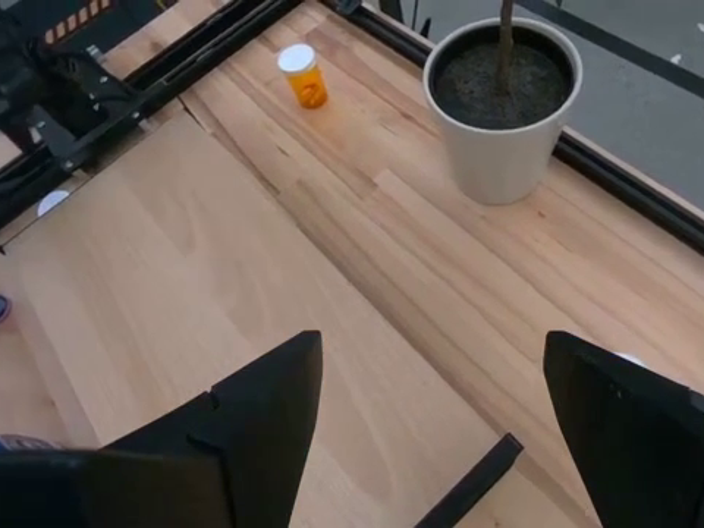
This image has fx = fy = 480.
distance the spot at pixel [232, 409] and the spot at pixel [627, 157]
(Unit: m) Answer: Approx. 1.659 m
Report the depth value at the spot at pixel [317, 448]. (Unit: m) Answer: Approx. 0.290 m
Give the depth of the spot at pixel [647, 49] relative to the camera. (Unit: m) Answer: Approx. 1.577 m
